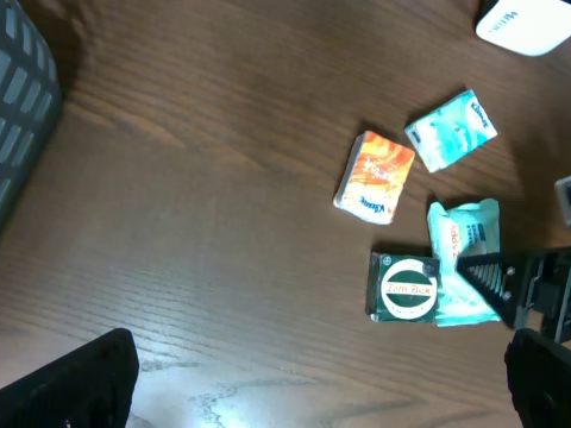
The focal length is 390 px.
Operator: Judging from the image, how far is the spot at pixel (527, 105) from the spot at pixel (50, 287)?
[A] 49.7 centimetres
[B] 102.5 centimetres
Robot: A
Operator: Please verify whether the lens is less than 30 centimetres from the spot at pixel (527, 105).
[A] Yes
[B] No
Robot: B
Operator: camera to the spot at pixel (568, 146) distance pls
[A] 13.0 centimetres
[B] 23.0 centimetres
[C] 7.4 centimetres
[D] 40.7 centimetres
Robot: D
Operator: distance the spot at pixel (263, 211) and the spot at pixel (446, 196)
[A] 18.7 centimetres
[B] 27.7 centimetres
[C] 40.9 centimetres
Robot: A
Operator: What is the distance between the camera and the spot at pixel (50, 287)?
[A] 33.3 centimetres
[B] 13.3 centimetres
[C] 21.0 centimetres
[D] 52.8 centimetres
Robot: A
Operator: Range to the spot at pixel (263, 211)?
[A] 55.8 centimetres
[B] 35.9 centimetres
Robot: B
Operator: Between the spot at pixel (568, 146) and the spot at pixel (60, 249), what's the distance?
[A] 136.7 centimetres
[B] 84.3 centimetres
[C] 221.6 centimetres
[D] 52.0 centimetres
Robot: D
